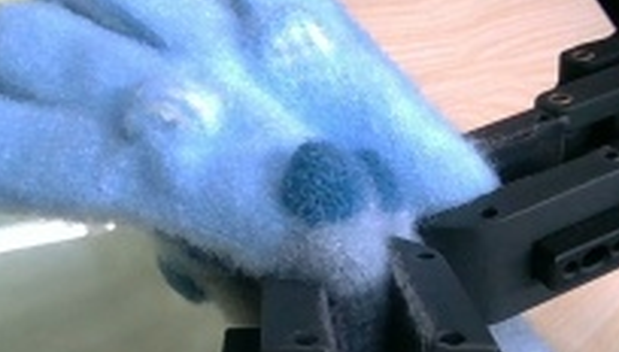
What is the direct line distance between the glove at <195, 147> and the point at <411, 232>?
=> 35mm
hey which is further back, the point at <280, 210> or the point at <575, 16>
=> The point at <575, 16>
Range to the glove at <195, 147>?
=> 92mm
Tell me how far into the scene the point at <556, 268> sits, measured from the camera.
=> 100mm
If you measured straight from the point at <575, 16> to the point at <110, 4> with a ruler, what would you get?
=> 566mm
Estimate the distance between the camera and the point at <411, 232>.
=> 101mm
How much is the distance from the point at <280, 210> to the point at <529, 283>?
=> 44mm
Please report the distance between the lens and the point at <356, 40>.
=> 106mm
